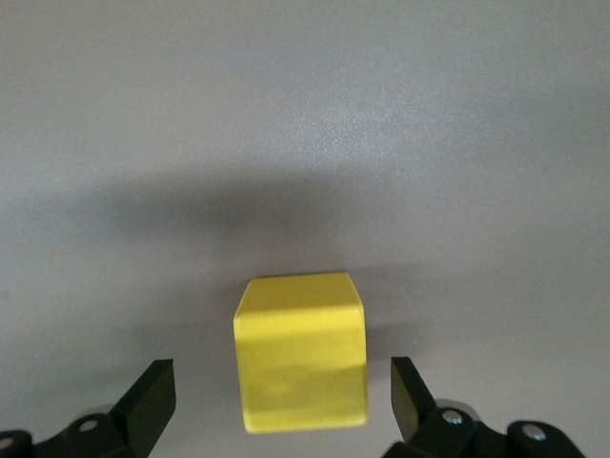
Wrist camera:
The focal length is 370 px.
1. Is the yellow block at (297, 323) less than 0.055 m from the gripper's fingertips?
Yes.
